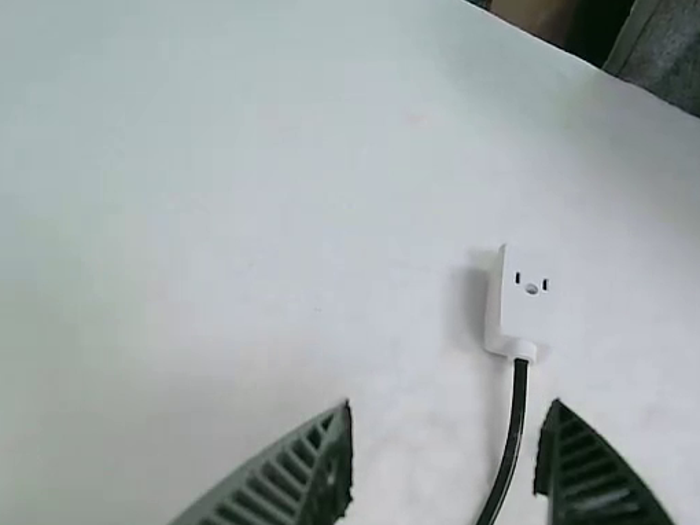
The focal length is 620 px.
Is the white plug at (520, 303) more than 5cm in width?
Nope
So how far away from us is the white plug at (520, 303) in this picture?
About 24cm
